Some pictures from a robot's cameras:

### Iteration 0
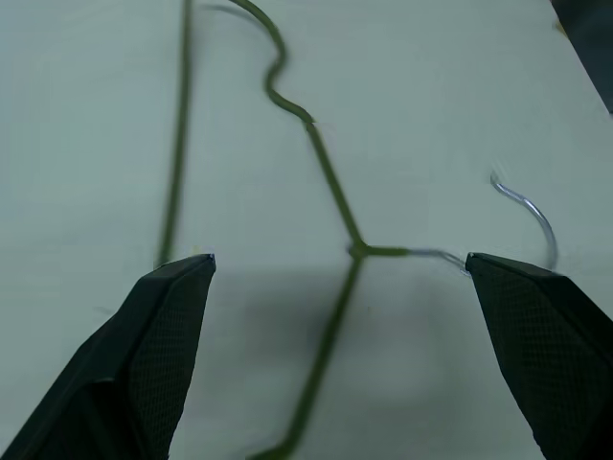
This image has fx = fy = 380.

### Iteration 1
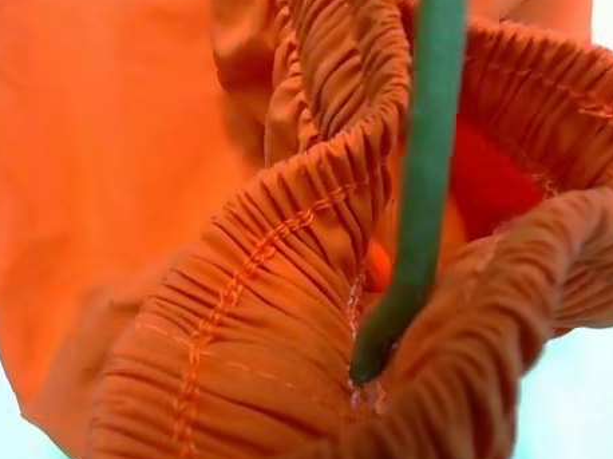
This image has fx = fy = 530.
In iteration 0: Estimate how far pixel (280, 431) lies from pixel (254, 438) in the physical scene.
0.8 centimeters
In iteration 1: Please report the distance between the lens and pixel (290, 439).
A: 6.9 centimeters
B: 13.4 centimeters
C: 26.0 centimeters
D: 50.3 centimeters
A
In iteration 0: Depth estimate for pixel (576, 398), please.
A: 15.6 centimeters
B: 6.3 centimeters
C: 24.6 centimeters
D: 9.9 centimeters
B
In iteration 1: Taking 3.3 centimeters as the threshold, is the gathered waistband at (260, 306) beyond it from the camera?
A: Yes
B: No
A
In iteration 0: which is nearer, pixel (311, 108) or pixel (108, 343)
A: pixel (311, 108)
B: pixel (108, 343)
B
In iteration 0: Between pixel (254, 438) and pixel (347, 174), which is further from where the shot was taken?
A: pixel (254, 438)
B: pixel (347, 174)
B
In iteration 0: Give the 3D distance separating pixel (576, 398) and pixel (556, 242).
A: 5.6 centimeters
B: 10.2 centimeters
B
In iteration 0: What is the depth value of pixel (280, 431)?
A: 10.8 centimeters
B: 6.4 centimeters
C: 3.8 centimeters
A
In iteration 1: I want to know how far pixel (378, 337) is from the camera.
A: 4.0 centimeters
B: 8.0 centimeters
B
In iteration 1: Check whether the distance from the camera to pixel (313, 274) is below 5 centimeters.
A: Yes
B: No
B
